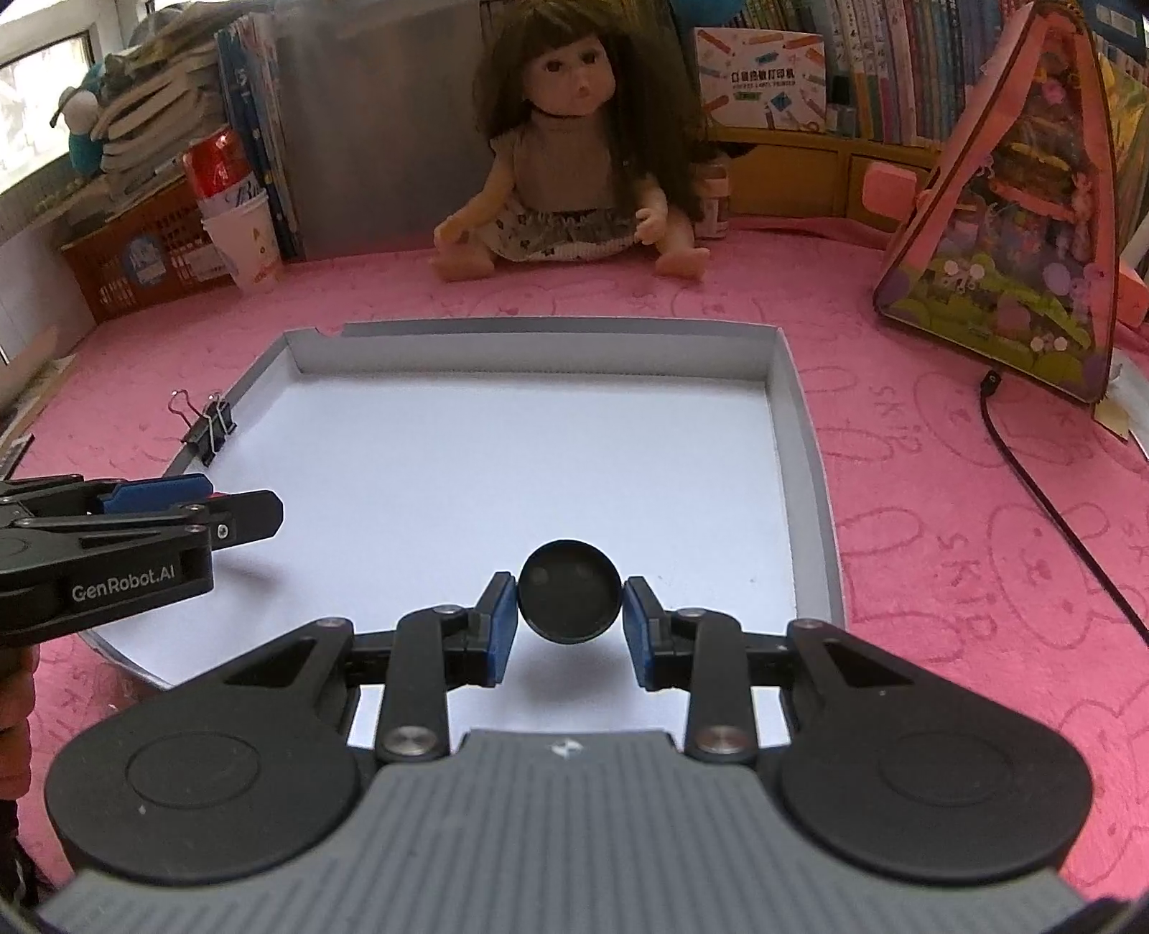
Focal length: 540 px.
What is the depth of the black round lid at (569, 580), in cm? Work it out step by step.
Physical size ≈ 3.0 cm
Edge pixels: (569, 539), (569, 644)
Size in pixels = 644 − 539 = 105 px
Distance from the camera = focal length × physical size / size in pixels = 540 × 3.0 / 105 = 15.4 cm
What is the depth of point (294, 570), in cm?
21.4
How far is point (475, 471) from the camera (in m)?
0.247
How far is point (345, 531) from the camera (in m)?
0.228
